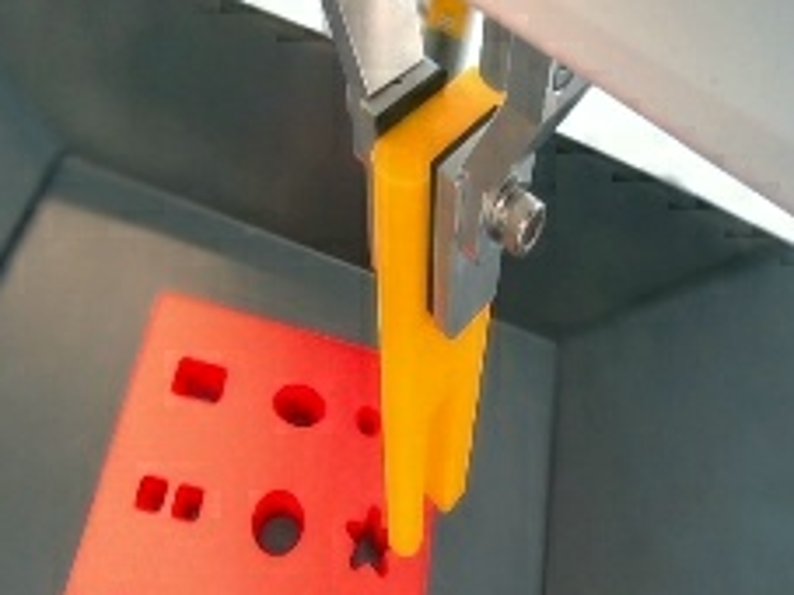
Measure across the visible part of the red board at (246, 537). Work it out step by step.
Physical size ≈ 22.5 cm
Edges: (95, 508), (425, 573)
Size in pixels = √((425 - 95)² + (573 - 508)²) = 336 px
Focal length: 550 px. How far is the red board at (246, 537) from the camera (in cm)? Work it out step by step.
Distance from the camera = focal length × physical size / size in pixels = 550 × 22.5 / 336 = 36.8 cm
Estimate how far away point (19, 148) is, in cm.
47.2
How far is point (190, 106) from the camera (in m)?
0.456
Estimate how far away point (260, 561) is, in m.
0.368
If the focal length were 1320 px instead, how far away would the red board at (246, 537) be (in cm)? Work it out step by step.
Distance from the camera = focal length × physical size / size in pixels = 1320 × 22.5 / 336 = 88.4 cm
